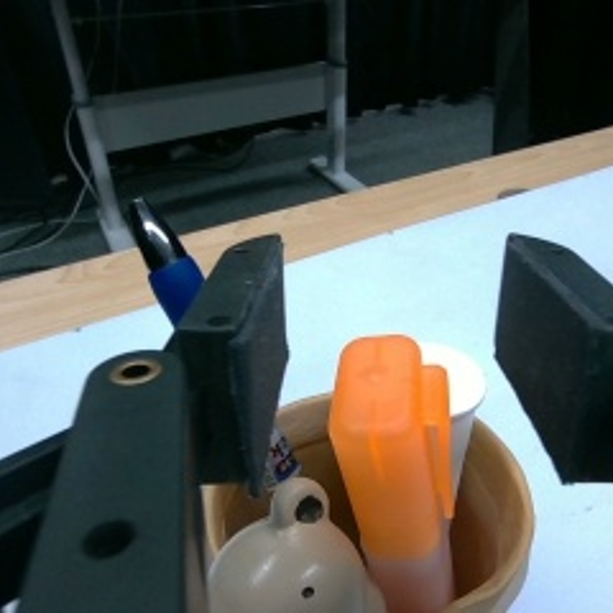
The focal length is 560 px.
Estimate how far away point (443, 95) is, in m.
2.571
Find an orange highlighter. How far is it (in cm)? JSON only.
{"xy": [389, 397], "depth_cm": 9.2}
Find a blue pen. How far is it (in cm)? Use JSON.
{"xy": [177, 277], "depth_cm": 12.6}
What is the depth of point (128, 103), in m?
1.523
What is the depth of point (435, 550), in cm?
10.8
